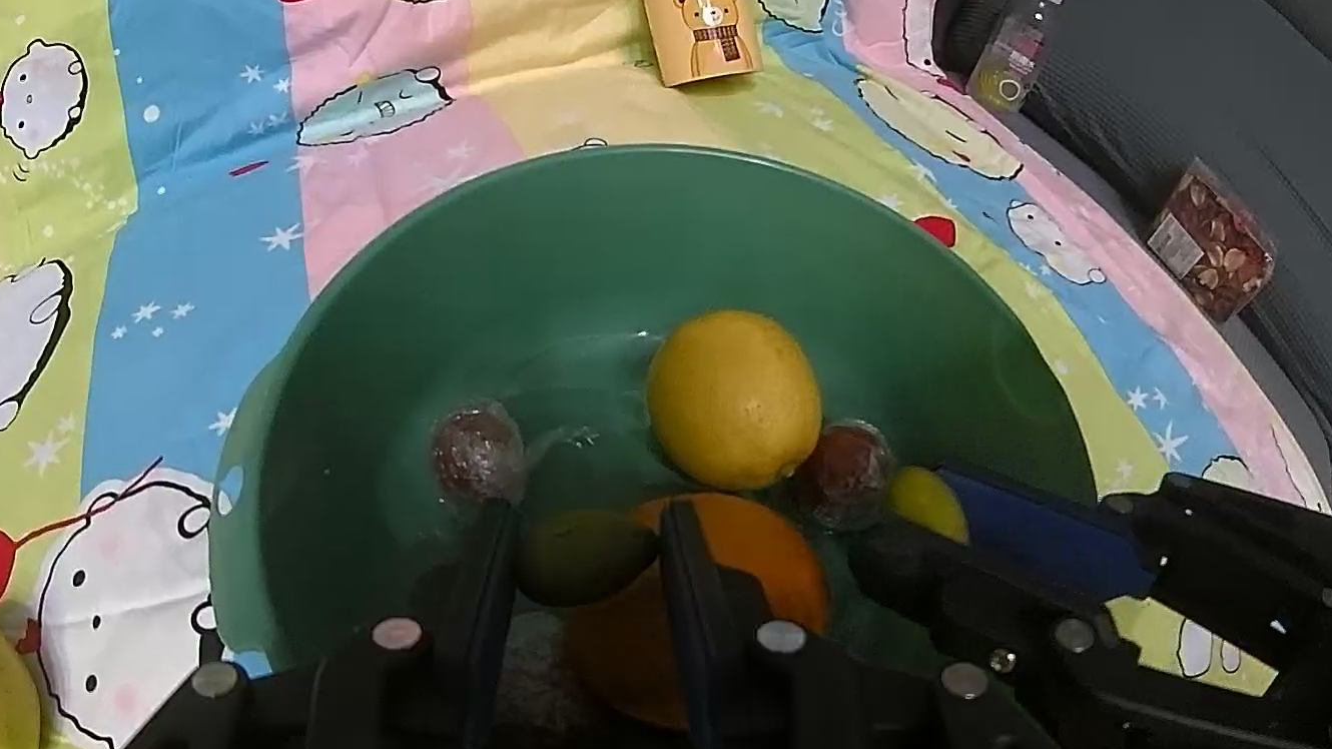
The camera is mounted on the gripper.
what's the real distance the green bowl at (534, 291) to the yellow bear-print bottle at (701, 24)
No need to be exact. ~248 mm
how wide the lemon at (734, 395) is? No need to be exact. ~51 mm
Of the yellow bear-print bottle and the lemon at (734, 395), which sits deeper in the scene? the yellow bear-print bottle
